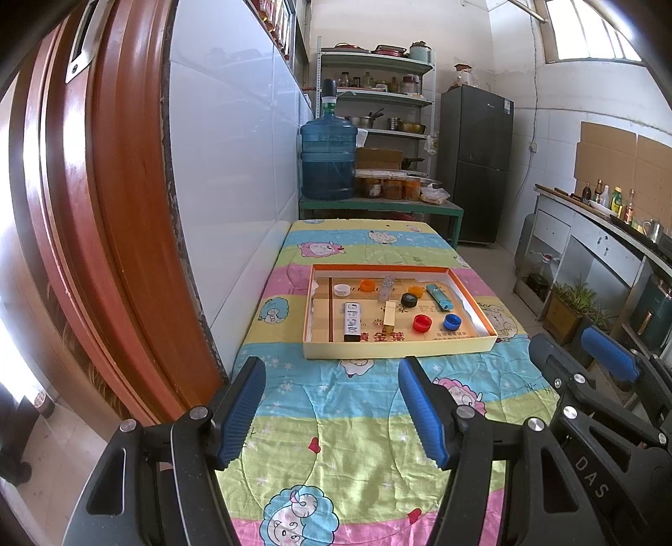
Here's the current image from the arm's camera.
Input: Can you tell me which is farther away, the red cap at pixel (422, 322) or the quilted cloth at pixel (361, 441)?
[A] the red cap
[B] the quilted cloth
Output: [A] the red cap
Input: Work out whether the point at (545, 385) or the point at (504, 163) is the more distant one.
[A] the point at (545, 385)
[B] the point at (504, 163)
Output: [B] the point at (504, 163)
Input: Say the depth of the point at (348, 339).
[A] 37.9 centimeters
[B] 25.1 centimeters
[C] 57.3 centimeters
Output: [A] 37.9 centimeters
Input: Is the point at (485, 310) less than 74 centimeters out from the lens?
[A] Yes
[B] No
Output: [A] Yes
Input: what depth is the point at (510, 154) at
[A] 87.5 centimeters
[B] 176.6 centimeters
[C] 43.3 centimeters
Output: [B] 176.6 centimeters
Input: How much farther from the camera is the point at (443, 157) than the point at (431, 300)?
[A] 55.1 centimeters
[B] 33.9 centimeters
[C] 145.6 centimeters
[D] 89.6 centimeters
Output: [C] 145.6 centimeters
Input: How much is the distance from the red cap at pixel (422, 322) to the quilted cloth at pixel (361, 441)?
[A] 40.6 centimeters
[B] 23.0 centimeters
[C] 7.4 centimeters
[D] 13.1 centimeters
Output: [B] 23.0 centimeters
